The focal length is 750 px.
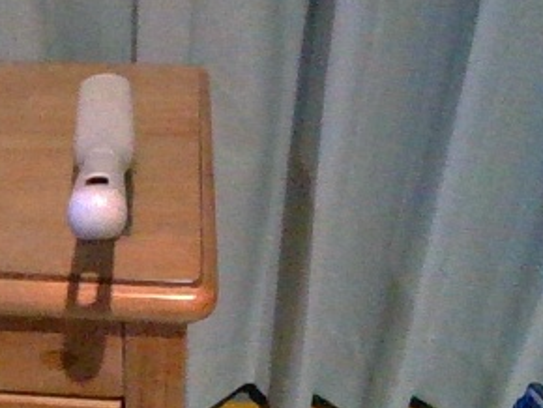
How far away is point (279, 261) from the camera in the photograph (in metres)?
0.989

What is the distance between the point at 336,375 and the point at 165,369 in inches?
26.15

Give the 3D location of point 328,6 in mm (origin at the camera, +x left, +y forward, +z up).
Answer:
(-53, 767, 195)

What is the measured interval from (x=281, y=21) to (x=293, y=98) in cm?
9.2

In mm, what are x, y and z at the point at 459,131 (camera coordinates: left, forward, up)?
(-189, 812, 73)

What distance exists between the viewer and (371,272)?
3.229 feet

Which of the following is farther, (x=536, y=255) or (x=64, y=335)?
(x=536, y=255)

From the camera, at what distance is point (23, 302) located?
0.409m

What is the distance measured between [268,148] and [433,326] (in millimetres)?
349

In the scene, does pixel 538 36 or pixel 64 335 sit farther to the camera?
pixel 538 36

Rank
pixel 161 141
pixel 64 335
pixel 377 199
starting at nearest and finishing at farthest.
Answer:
pixel 64 335 → pixel 161 141 → pixel 377 199

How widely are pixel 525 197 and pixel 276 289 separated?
1.058 feet

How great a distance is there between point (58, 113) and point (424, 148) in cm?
42.5

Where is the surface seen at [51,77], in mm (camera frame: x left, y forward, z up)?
(214, 709, 124)

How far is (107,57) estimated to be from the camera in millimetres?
789

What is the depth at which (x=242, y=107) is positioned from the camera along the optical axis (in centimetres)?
84.2

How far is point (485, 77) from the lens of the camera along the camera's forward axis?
2.567 ft

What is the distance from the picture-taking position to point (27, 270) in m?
0.417

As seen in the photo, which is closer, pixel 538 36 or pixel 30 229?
pixel 30 229

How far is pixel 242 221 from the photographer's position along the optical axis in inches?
36.53

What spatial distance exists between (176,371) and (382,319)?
590mm

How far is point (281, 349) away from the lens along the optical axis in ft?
3.388

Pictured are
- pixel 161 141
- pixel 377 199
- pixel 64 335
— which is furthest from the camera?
pixel 377 199
